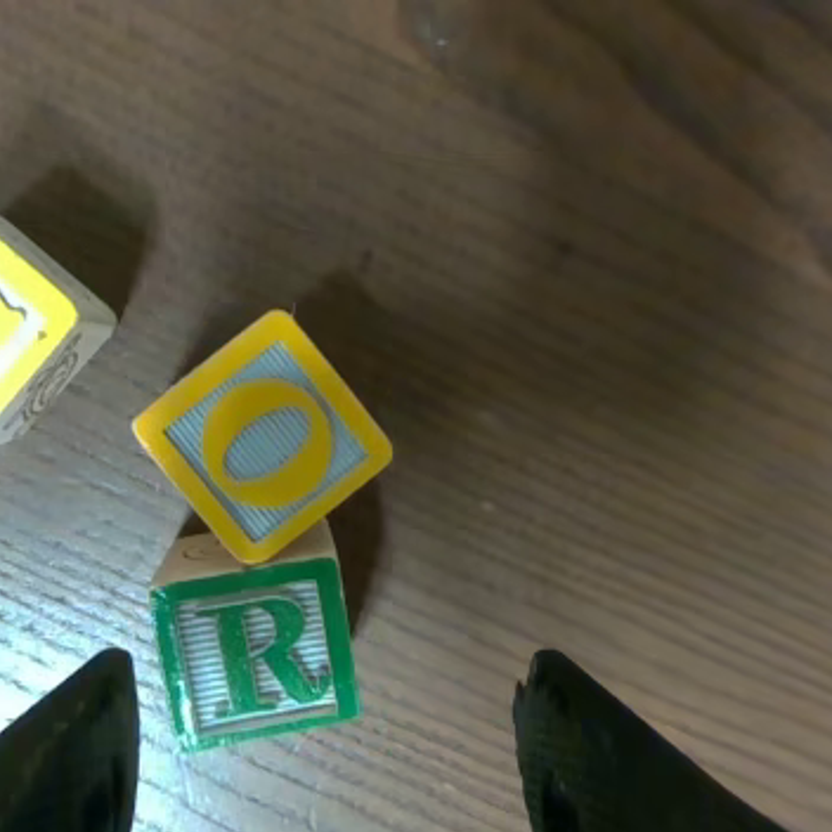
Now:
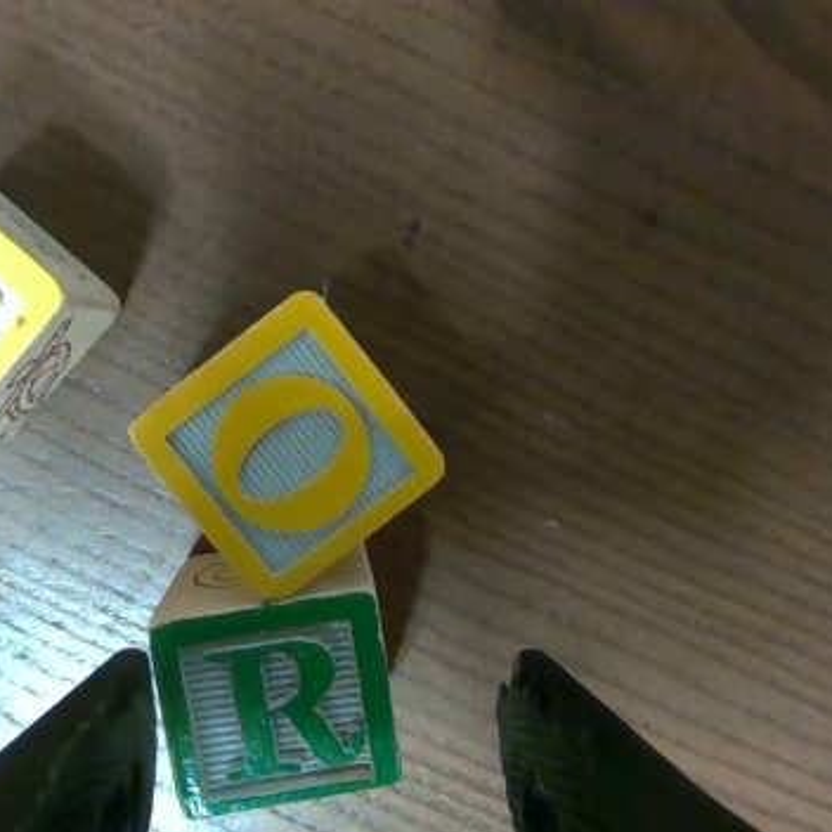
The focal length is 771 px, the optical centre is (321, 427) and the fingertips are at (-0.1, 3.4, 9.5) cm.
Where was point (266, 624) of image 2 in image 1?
[246, 585]
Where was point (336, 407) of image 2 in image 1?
[304, 405]
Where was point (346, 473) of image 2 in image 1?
[311, 459]
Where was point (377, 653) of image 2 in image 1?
[338, 608]
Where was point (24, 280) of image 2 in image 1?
[45, 301]
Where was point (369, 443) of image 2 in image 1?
[331, 434]
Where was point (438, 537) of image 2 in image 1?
[392, 520]
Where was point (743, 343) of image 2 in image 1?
[644, 353]
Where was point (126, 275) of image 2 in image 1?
[122, 295]
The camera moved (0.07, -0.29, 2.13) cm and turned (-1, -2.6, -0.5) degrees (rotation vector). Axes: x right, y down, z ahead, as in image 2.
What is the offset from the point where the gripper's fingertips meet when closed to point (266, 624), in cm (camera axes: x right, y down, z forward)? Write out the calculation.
Match in image 1: (246, 585)
Lens distortion: small
Without the rotation = (246, 585) rotated by (1, 2.6, 0.5) degrees = (280, 570)
Parallax in y = 570 - 624 = -54 px
Pixels from centre = 570 - 427 = 143 px
Depth = (focal length × move down - pixels from centre × move ahead) / parallax = (771 × (-0.29) - 143 × 2.13) / (-54) = (-223.59 - 304.59) / (-54) = -528.18 / (-54) = 9.8 cm
Right of the camera = (x - centre x) × depth / focal length = (266 - 321) × 9.8 / 771 = -0.7 cm
Down from the camera = (y - centre y) × depth / focal length = (624 - 427) × 9.8 / 771 = 2.5 cm
Offset = (right, down, depth) - fingertips = (-0.7, 2.5, 9.8) - (-0.1, 3.4, 9.5) = (-0.6, -0.9, 0.3) cm
Between the fingers? maybe
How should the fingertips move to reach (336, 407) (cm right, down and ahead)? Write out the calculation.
Match in image 1: (304, 405)
Lens distortion: small
Without the rotation = (304, 405) rotated by (1, 2.6, 0.5) degrees = (339, 392)
Parallax in y = 392 - 407 = -15 px
Pixels from centre = 392 - 427 = -35 px
Depth = (focal length × move down - pixels from centre × move ahead) / parallax = (771 × (-0.29) - (-35) × 2.13) / (-15) = (-223.59 - (-74.55)) / (-15) = -149.04 / (-15) = 9.9 cm
Right of the camera = (x - centre x) × depth / focal length = (336 - 321) × 9.9 / 771 = 0.2 cm
Down from the camera = (y - centre y) × depth / focal length = (407 - 427) × 9.9 / 771 = -0.3 cm
Offset = (right, down, depth) - fingertips = (0.2, -0.3, 9.9) - (-0.1, 3.4, 9.5) = (0.3, -3.7, 0.4) cm
Between the fingers? no
